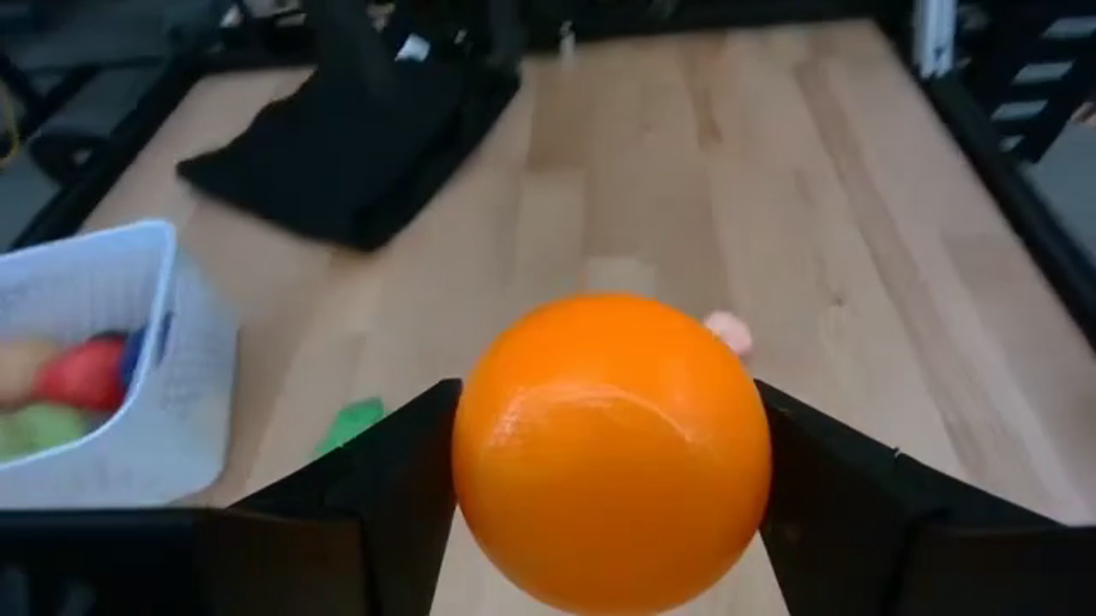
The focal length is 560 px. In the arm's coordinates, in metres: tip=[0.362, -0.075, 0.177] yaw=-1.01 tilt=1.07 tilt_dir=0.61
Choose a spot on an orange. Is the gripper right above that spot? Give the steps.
Orange: pixel (613, 462)
Spot straight below the gripper: (604, 410)
Error right in the image ≈ 0.000 m
Error up in the image ≈ -0.024 m
Image right, in the arm's axes = (cos(yaw), sin(yaw)) = (cos(-1.01), sin(-1.01)) = (0.532, -0.847)
Image up, in the arm's axes = (-sin(yaw), cos(yaw)) = (0.847, 0.532)
Move = error right × image right + error up × image up = 0.000 × (0.532, -0.847) + (-0.024) × (0.847, 0.532) = (-0.020, -0.013) m
Goal = tip + move = (0.362, -0.075) + (-0.020, -0.013) = (0.342, -0.088) m
Length of the move = √((-0.020)² + (-0.013)²) = 0.024 m
Lined up (within 0.02 m)? 0.024 ≥ 0.02, so no
